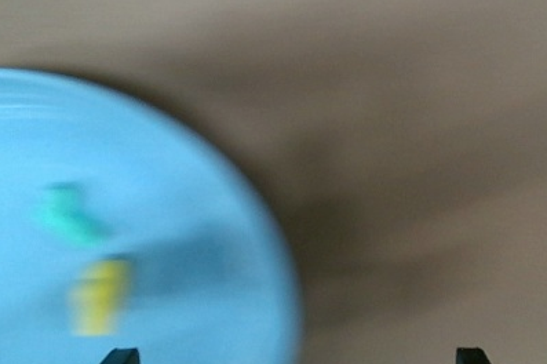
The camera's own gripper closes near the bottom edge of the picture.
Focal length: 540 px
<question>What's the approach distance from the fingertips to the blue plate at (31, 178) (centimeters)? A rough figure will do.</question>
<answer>4</answer>
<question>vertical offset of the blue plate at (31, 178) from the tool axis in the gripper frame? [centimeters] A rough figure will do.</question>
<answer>up by 5</answer>
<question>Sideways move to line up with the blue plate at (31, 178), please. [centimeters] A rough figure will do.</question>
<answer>left by 11</answer>
